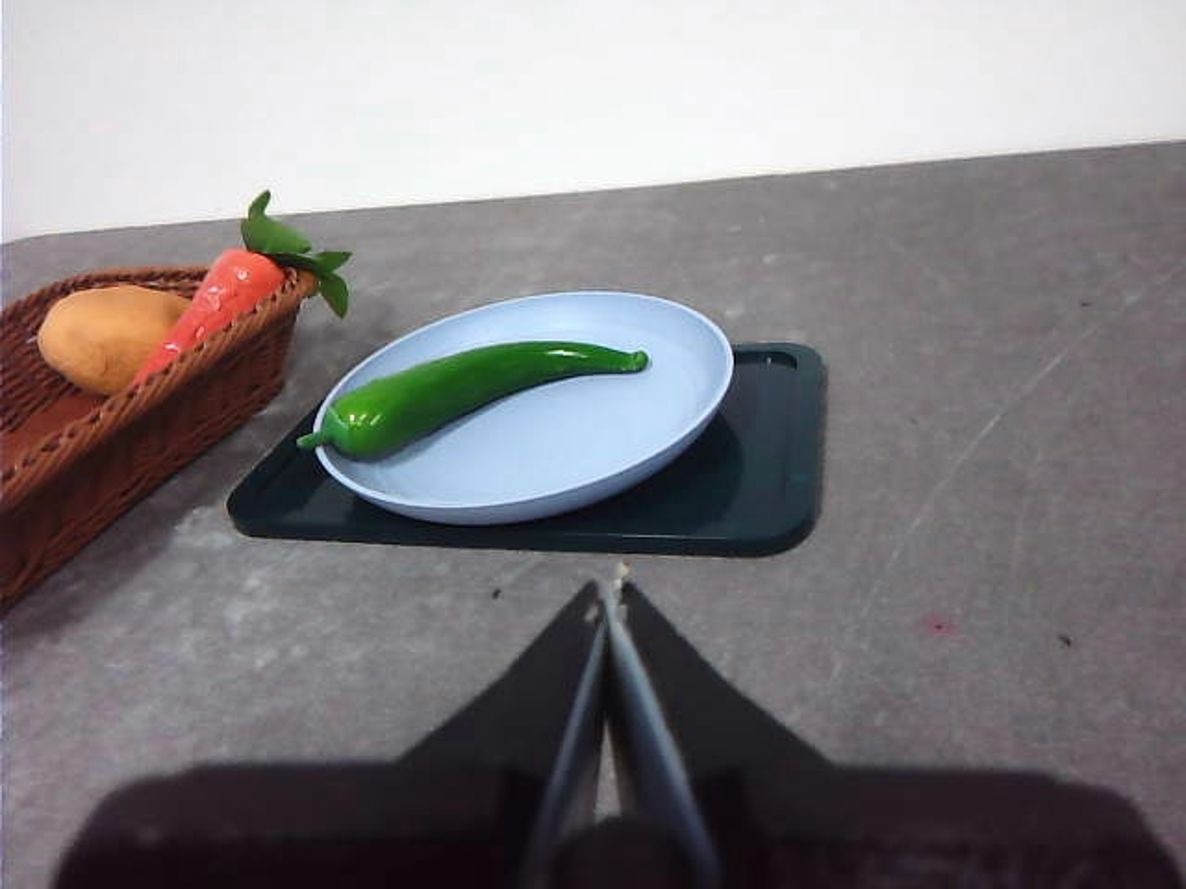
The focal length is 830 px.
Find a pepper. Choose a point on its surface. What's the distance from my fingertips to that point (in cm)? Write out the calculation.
Where the fingertips would meet: at (614, 642), depth: about 12.3 cm
Pepper: at (404, 406), depth: about 39.0 cm
Ahead = object depth - fingertip depth = 39.0 - 12.3 = 26.7 cm
Right of the fingertips: about -9.6 cm
Down from the fingertips: about -4.6 cm
Straight-line distance = sqrt(ahead^2 + right^2 + down^2) = sqrt(26.7^2 + (-9.6)^2 + (-4.6)^2) = 28.7 cm
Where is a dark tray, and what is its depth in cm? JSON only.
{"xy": [738, 495], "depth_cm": 34.2}
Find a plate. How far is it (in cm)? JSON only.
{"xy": [553, 449], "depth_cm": 39.0}
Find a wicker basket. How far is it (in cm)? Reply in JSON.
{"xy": [84, 454], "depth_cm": 35.2}
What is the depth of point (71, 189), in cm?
85.4
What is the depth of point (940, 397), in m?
0.39
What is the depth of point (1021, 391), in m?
0.38
